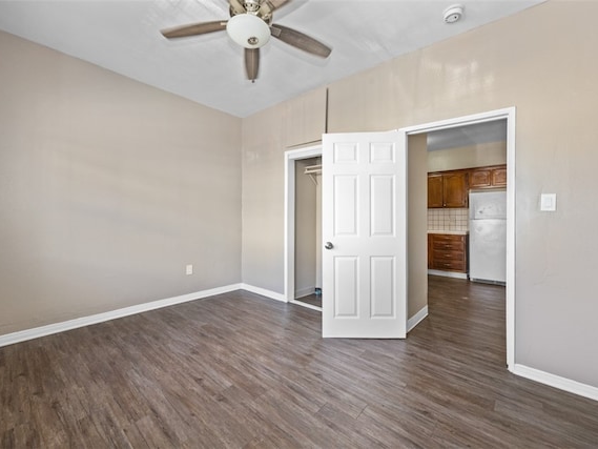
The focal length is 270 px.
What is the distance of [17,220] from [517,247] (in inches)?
180

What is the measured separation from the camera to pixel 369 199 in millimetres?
2786

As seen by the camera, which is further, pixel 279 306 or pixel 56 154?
pixel 279 306

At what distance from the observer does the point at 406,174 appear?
2.73 metres

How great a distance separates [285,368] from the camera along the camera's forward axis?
2209mm

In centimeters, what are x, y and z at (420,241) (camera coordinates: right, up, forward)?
(152, -21, 332)

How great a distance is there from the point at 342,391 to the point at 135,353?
1879 millimetres

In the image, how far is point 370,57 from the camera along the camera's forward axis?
2788 millimetres

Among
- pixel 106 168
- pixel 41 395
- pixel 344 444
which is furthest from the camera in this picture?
pixel 106 168

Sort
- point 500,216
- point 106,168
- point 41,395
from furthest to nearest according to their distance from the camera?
point 500,216 > point 106,168 > point 41,395

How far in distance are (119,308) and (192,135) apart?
100 inches

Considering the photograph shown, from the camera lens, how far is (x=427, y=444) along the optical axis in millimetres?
1474

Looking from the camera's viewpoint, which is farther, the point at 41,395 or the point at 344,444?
the point at 41,395

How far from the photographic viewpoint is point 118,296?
328 cm

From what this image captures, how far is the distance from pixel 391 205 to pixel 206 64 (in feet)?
8.45

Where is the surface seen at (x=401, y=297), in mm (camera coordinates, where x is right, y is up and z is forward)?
(1062, -746, 2741)

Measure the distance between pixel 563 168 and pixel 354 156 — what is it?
5.39ft

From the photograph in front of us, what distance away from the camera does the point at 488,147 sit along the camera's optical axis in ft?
17.5

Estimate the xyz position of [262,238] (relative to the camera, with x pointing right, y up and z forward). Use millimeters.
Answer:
(-598, -221, 4327)

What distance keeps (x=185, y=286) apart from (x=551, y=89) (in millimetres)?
4494

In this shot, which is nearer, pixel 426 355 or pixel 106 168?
pixel 426 355

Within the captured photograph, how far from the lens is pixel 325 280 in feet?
9.48

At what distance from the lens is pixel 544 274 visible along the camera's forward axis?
2.06m
